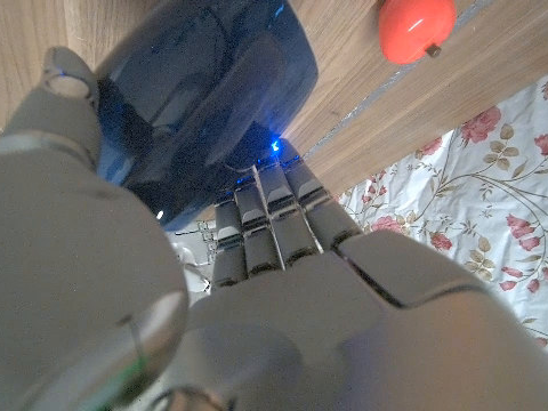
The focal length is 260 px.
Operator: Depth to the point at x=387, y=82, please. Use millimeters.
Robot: I'd estimate 363 millimeters.
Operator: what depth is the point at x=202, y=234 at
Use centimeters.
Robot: Roughly 49.7 centimeters.
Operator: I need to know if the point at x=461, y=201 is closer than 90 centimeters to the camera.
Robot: yes
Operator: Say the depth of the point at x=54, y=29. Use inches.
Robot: Maybe 7.8 inches.
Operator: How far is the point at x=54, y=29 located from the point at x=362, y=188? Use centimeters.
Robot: My estimate is 66.7 centimeters.
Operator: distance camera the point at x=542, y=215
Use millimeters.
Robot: 432 millimeters, roughly.
